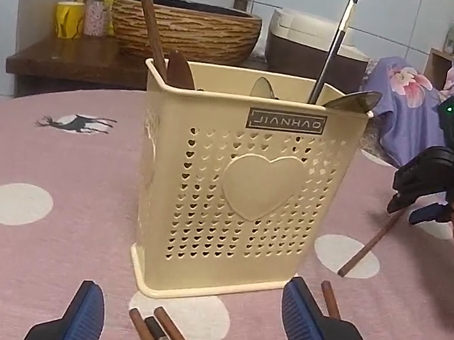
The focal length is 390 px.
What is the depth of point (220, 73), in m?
0.266
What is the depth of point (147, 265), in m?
0.267
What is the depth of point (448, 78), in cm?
102.9
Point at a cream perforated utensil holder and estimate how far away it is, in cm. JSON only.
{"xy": [240, 174], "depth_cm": 23.4}
